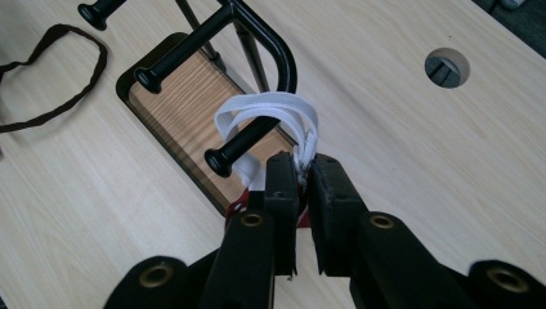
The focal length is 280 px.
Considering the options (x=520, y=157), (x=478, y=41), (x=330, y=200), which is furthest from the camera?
(x=478, y=41)

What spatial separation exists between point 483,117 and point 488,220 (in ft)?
0.355

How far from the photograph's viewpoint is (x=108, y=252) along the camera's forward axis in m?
0.288

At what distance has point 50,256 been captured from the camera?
28.9 cm

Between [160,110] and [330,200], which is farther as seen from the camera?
[160,110]

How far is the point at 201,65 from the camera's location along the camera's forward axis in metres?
0.312

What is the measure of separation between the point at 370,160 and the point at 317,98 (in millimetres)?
88

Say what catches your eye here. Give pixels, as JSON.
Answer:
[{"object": "white band", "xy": [274, 99]}]

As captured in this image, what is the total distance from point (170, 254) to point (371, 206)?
21.1 centimetres

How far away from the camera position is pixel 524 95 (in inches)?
11.78

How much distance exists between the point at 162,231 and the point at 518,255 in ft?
1.160

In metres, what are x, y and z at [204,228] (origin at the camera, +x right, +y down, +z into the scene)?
(-0.070, 0.076, 0.289)

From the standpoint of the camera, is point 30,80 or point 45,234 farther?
point 30,80

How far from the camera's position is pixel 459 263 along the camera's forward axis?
0.890 ft

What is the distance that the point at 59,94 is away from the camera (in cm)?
32.6

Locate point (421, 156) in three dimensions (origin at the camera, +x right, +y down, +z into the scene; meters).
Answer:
(0.158, 0.001, 0.293)

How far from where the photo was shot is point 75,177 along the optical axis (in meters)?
0.306

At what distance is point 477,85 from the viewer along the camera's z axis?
11.98 inches
